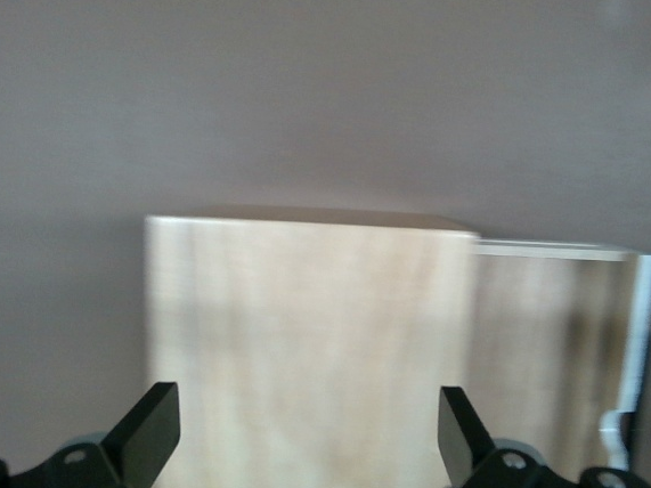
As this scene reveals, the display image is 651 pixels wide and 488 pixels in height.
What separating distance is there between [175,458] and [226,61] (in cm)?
44.3

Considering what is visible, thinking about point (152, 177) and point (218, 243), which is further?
point (152, 177)

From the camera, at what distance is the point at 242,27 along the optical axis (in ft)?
1.77

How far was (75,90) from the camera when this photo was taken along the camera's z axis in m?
0.56

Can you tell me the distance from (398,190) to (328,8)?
23.5 cm

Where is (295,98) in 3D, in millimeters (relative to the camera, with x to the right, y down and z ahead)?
(-36, -179, 545)

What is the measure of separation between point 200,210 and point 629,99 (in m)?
0.55

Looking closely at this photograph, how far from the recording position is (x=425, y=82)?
532 millimetres

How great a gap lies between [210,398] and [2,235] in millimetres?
425

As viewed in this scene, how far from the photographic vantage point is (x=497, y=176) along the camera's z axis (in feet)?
1.77

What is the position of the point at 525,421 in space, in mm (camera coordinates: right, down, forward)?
(265, 235, 575)

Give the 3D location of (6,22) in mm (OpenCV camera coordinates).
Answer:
(-398, -277, 559)

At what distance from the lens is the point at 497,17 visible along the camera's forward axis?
51.7cm

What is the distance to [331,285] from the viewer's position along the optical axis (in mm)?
353

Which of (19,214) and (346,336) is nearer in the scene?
(346,336)

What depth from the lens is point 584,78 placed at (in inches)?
20.39

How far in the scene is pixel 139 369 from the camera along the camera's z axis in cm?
60.6

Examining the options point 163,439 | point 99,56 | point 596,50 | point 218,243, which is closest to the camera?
point 163,439

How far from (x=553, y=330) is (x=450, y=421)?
19.45 inches

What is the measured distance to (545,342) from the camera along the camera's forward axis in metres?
0.56

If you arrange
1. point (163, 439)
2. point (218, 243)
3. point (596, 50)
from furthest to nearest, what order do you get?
1. point (596, 50)
2. point (218, 243)
3. point (163, 439)

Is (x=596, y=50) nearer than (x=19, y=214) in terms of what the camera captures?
Yes

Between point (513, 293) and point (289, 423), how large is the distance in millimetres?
339
